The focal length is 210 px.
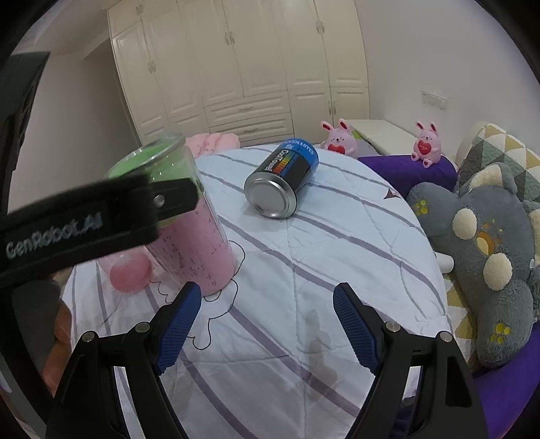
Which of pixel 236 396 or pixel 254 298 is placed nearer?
pixel 236 396

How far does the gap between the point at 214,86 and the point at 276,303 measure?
1969mm

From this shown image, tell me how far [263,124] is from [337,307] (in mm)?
1959

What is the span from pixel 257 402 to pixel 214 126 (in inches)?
81.20

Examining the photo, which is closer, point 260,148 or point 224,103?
point 260,148

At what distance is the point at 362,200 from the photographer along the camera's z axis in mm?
241

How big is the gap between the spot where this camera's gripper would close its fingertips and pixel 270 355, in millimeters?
52

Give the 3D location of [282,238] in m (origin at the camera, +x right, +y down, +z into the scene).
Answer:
(0.017, 0.007, 0.219)

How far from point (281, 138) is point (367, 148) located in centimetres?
103.6

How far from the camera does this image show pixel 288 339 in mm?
137

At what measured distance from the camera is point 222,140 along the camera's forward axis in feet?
4.468

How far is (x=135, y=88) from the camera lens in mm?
1397

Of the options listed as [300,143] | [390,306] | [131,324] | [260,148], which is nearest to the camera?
[390,306]

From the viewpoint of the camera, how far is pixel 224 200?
297 millimetres

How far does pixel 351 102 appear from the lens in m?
1.567

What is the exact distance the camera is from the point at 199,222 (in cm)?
14.2

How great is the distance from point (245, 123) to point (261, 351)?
1969mm

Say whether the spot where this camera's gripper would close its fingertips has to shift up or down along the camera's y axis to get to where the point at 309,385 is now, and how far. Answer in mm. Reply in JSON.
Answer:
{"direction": "down", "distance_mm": 65}

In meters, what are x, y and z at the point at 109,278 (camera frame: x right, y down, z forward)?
(-0.158, 0.047, 0.163)

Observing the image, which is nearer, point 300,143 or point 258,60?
point 300,143

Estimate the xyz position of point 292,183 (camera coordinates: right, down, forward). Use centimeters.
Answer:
(2.7, -5.0, 21.5)

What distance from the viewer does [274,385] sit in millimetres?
113

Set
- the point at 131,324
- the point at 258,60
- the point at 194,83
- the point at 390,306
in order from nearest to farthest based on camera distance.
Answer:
the point at 390,306, the point at 131,324, the point at 258,60, the point at 194,83

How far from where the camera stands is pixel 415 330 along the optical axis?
11.7cm

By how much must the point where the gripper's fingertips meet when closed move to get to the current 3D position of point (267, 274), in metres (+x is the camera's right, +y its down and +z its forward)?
(0.000, 0.002, 0.057)

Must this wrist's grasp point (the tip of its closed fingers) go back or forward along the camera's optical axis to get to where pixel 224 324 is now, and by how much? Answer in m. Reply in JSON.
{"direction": "forward", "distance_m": 0.027}

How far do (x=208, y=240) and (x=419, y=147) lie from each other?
76.4cm
